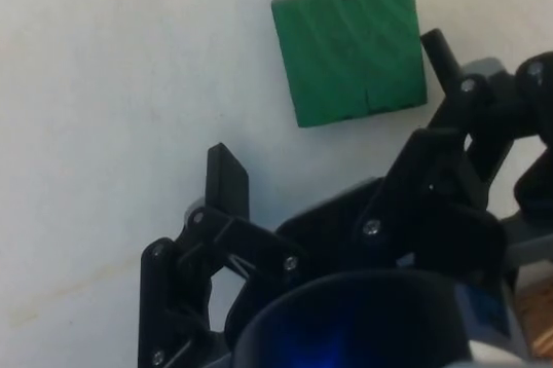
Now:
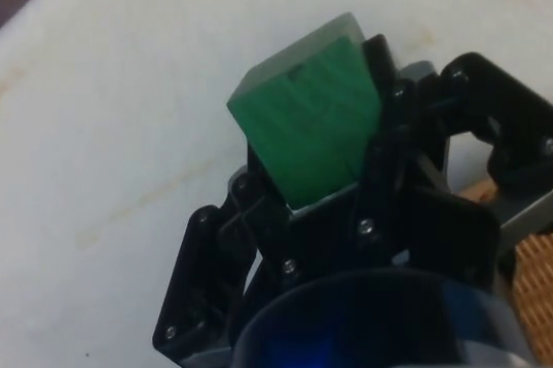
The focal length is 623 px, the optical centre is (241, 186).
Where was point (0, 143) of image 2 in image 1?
out of view
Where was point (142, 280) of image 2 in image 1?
[96, 364]
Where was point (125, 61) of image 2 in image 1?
[90, 101]
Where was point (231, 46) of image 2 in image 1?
[237, 94]
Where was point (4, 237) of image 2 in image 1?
out of view
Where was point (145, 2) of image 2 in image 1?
[122, 28]
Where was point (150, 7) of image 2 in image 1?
[128, 35]
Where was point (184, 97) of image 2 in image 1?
[167, 152]
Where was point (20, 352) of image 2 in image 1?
out of view
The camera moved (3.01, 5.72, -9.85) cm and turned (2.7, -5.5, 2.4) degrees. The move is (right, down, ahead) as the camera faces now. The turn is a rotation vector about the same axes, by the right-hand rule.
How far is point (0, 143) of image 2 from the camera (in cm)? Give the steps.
In image 1: out of view, so can't triangulate
Estimated depth ≈ 45.3 cm
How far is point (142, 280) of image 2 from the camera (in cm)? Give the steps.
In image 1: (96, 364)
Lens distortion: small
Corrected for the turn = (96, 364) rotated by (-2.7, 5.5, -2.4) degrees = (164, 398)
Disparity in y = 398 - 280 = 118 px
Pixels from centre = 398 - 186 = 212 px
Depth = (focal length * move down - pixels from centre * move ahead) / disparity = (623 * 5.72 - 212 * (-9.85)) / 118 = (3563.56 - (-2088.2)) / 118 = 5651.76 / 118 = 47.9 cm
